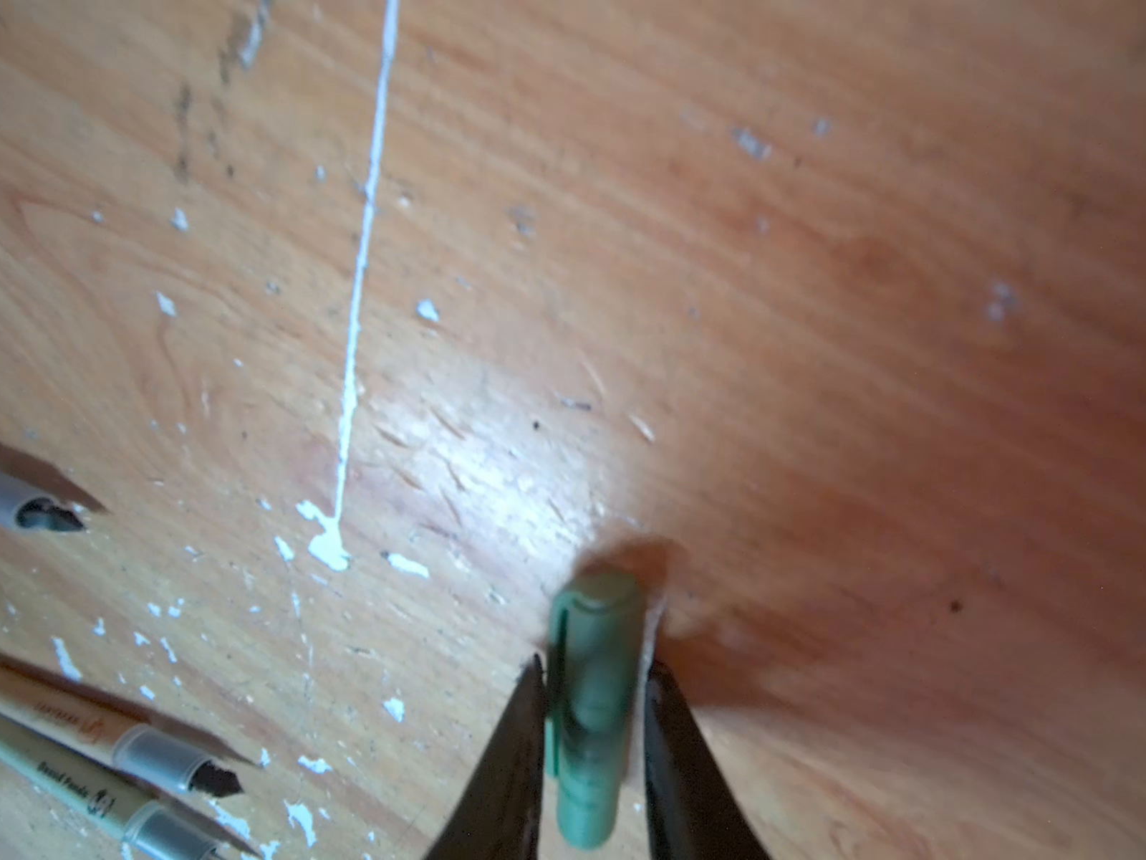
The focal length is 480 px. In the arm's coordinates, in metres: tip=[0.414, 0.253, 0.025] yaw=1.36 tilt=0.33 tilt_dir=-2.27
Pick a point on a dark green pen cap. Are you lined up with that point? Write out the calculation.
Dark green pen cap: at (598, 607)
Spot straight below the gripper: (589, 691)
Offset right in the image ≈ 0.003 m
Offset up in the image ≈ 0.021 m
Image right, in the arm's axes = (cos(yaw), sin(yaw)) = (cos(1.36), sin(1.36)) = (0.209, 0.978)
Image up, in the arm's axes = (-sin(yaw), cos(yaw)) = (-0.978, 0.209)
Move = offset right × image right + offset up × image up = 0.003 × (0.209, 0.978) + 0.021 × (-0.978, 0.209) = (-0.020, 0.007) m
Target = tip + move = (0.414, 0.253) + (-0.020, 0.007) = (0.394, 0.260) m
Distance to move = √((-0.020)² + 0.007²) = 0.021 m
Lined up (within 0.02 m)? 0.021 ≥ 0.02, so no
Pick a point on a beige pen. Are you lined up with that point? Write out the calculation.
Beige pen: at (102, 732)
Spot straight below the gripper: (589, 691)
Offset right in the image ≈ -0.163 m
Offset up in the image ≈ -0.061 m
Image right, in the arm's axes = (cos(yaw), sin(yaw)) = (cos(1.36), sin(1.36)) = (0.209, 0.978)
Image up, in the arm's axes = (-sin(yaw), cos(yaw)) = (-0.978, 0.209)
Move = offset right × image right + offset up × image up = -0.163 × (0.209, 0.978) + (-0.061) × (-0.978, 0.209) = (0.026, -0.172) m
Target = tip + move = (0.414, 0.253) + (0.026, -0.172) = (0.440, 0.081) m
Distance to move = √(0.026² + (-0.172)²) = 0.174 m
Lined up (within 0.02 m)? 0.174 ≥ 0.02, so no
